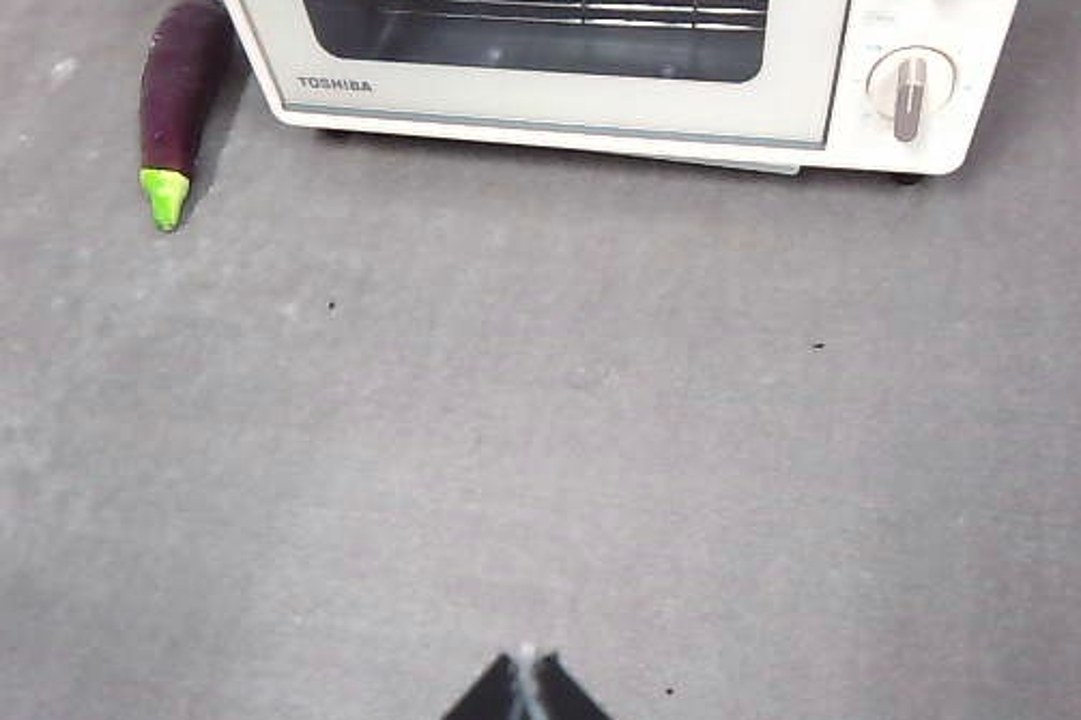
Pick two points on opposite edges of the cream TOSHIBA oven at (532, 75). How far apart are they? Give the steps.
Physical size ≈ 35.9 cm
Edges: (256, 75), (991, 75)
Size in the image = 991 - 256 = 735 px
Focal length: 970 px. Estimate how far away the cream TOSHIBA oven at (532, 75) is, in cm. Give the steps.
Distance from the camera = focal length · physical size / size in the image = 970 · 35.9 / 735 = 47.4 cm
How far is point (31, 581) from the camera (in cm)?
44.5
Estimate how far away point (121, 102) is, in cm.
59.9
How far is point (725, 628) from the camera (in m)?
0.401
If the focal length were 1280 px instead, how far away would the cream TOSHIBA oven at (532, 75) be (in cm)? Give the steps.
Distance from the camera = focal length · physical size / size in the image = 1280 · 35.9 / 735 = 62.5 cm
